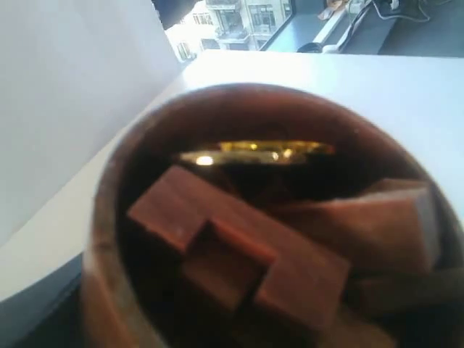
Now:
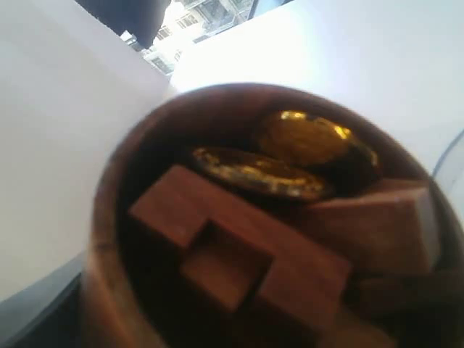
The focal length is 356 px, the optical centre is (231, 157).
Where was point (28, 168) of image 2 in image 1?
[13, 95]
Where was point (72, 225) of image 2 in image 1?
[30, 168]
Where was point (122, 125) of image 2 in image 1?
[120, 92]
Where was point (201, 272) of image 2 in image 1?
on the gripper
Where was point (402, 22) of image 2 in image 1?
[413, 119]
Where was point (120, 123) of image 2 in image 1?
[119, 90]
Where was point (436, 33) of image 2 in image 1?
[439, 142]
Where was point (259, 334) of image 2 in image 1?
on the gripper
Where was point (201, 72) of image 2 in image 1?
[215, 78]
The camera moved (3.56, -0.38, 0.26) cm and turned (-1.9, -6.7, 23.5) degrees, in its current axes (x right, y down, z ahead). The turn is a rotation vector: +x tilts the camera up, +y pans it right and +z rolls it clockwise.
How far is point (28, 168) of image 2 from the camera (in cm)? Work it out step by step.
In image 1: (13, 95)
Lens distortion: small
With the camera's turn undone = (13, 95) rotated by (1.9, 6.7, -23.5) degrees = (57, 166)
Parallax in x = 57 − 28 = 29 px
Pixels from centre = 57 − 231 = -174 px
Depth = (focal length × move right − pixels from centre × move ahead) / parallax = (356 × 3.56 − (-174) × 0.26) / 29 = (1267.36 − (-45.24)) / 29 = 1312.6 / 29 = 45.3 cm
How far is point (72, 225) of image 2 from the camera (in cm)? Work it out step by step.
In image 1: (30, 168)
Lens distortion: small
With the camera's turn undone = (30, 168) rotated by (1.9, 6.7, -23.5) degrees = (98, 223)
Parallax in x = 98 − 72 = 26 px
Pixels from centre = 98 − 231 = -133 px
Depth = (focal length × move right − pixels from centre × move ahead) / parallax = (356 × 3.56 − (-133) × 0.26) / 26 = (1267.36 − (-34.58)) / 26 = 1301.94 / 26 = 50.1 cm
